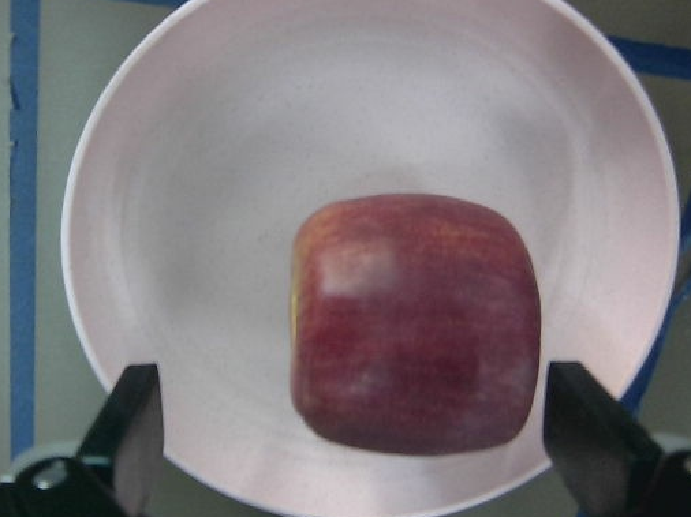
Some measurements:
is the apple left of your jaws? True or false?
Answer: false
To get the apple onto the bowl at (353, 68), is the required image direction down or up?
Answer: up
